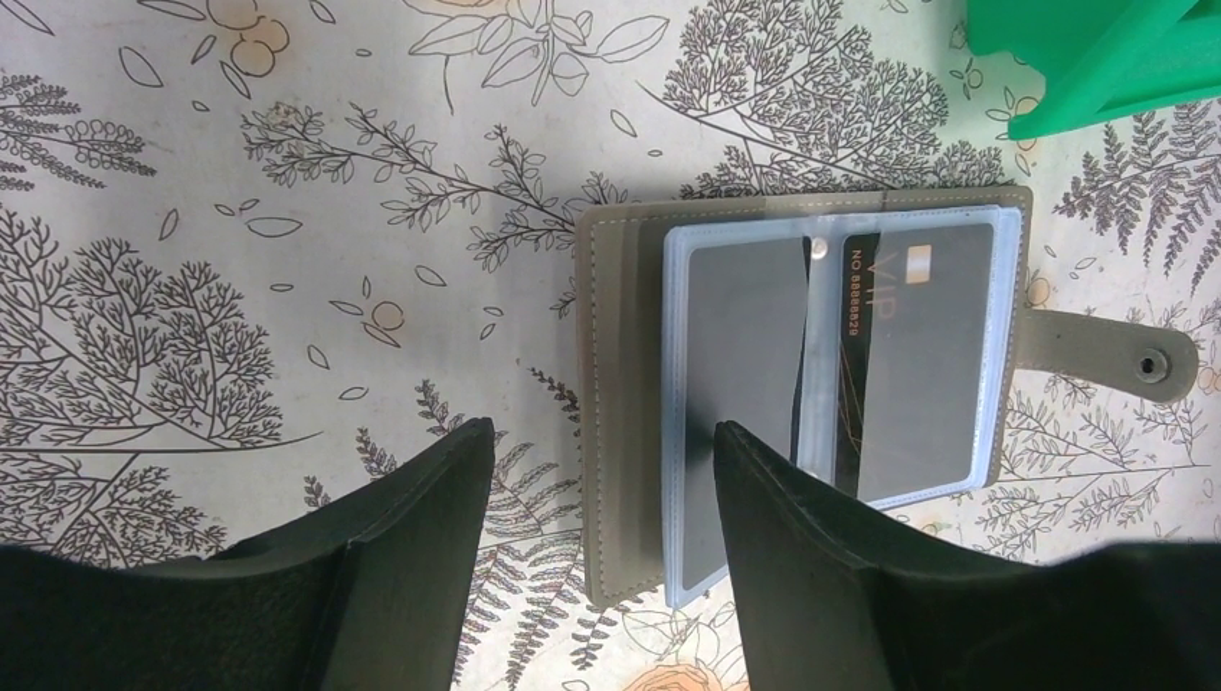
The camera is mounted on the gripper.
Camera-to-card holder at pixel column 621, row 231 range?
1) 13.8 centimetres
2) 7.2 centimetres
1
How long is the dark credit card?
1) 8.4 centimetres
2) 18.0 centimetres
1
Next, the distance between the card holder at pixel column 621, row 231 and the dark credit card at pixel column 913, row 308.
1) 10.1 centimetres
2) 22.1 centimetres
1
